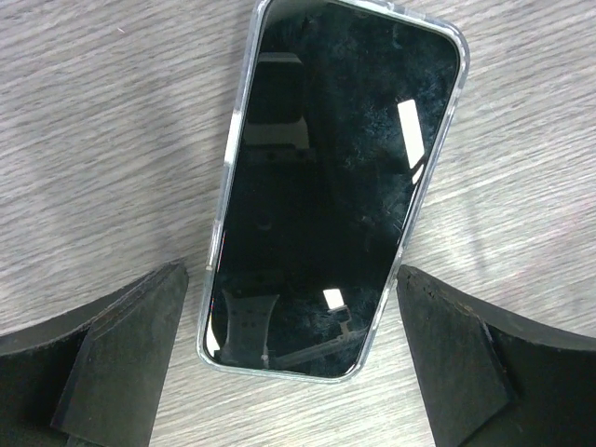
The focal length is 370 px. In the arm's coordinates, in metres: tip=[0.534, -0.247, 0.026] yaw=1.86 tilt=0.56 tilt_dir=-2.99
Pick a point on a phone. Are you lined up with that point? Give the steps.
Phone: pixel (352, 83)
Where the gripper would land: (290, 270)
Gap right in the image ≈ 0.020 m
Gap up in the image ≈ 0.071 m
Image right, in the arm's axes = (cos(yaw), sin(yaw)) = (cos(1.86), sin(1.86)) = (-0.285, 0.958)
Image up, in the arm's axes = (-sin(yaw), cos(yaw)) = (-0.958, -0.285)
Move = gap right × image right + gap up × image up = 0.020 × (-0.285, 0.958) + 0.071 × (-0.958, -0.285) = (-0.074, -0.001) m
New position = tip + move = (0.534, -0.247) + (-0.074, -0.001) = (0.460, -0.248) m
Length of the move = √((-0.074)² + (-0.001)²) = 0.074 m
Lined up (within 0.02 m)? 0.074 ≥ 0.02, so no
